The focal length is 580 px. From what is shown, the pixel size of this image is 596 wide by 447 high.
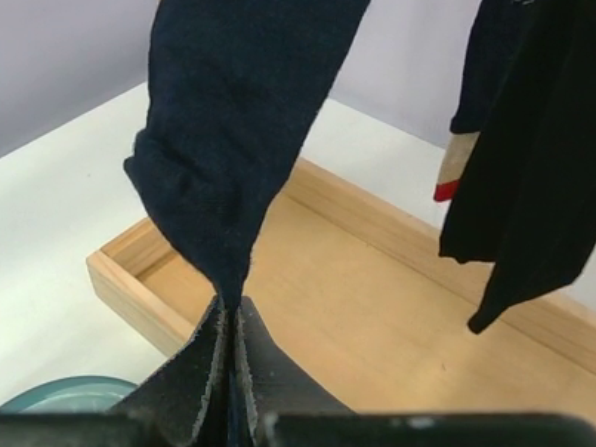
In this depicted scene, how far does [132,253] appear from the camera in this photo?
0.51 metres

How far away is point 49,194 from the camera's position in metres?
0.62

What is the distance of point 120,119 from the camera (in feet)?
2.38

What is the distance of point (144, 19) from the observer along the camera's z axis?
0.83 meters

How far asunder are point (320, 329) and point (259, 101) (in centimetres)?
39.1

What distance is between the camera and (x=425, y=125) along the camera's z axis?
2.410 feet

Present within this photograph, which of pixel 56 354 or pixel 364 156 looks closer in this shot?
pixel 56 354

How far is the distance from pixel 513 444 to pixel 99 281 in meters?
0.50

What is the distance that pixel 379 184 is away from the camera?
661 millimetres

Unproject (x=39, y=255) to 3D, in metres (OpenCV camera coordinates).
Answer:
(-0.258, 0.032, 0.553)

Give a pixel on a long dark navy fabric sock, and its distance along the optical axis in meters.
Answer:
(256, 67), 0.135 meters

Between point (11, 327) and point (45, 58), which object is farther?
point (45, 58)

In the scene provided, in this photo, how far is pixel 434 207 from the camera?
638 millimetres

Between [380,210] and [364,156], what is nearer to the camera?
[380,210]

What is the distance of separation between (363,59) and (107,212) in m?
0.37

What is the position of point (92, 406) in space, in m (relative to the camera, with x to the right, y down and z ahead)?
(-0.135, 0.120, 0.364)

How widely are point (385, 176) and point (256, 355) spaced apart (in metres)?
0.58

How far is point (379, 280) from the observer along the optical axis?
55.1 centimetres
